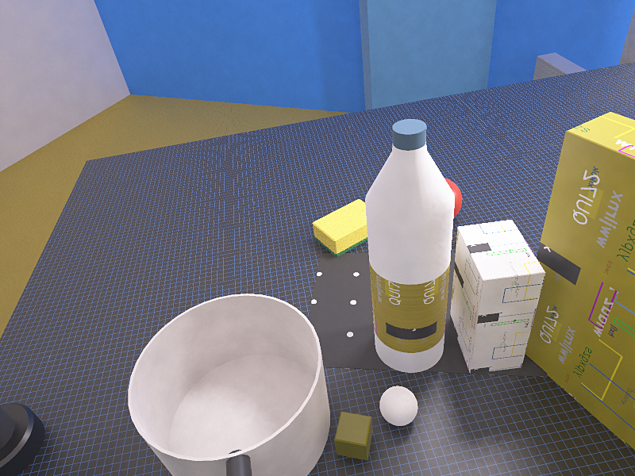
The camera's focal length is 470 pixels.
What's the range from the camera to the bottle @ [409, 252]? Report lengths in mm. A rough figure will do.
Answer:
457
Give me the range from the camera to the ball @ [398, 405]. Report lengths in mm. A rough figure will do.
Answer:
508
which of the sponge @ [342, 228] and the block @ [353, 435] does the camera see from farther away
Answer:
sponge
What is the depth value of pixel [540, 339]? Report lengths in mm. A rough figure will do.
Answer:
542
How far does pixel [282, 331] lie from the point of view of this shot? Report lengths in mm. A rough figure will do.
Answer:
581
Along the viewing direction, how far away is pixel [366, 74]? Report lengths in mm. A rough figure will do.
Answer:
2556
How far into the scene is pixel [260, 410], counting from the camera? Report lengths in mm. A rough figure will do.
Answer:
563
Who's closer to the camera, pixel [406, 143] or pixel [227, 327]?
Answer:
pixel [406, 143]
